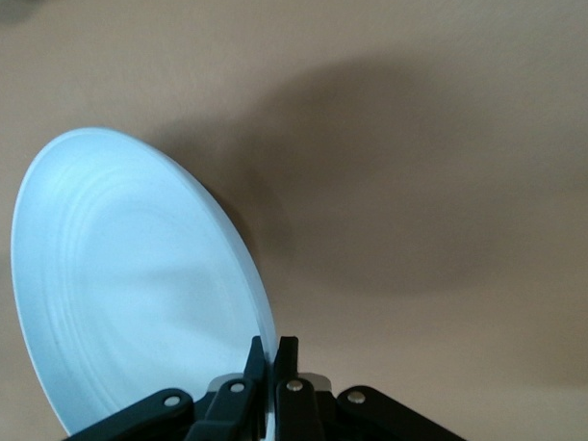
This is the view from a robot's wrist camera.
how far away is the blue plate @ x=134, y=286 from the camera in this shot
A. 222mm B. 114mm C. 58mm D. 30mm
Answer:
A
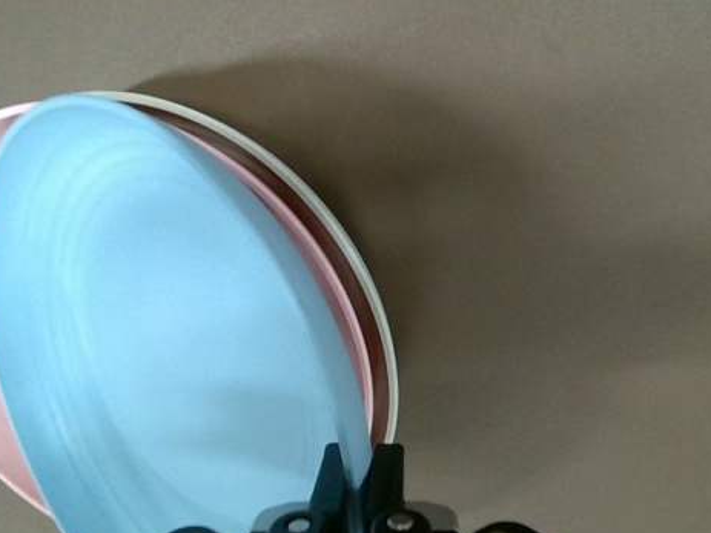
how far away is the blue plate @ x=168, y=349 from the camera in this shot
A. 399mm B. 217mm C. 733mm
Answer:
B
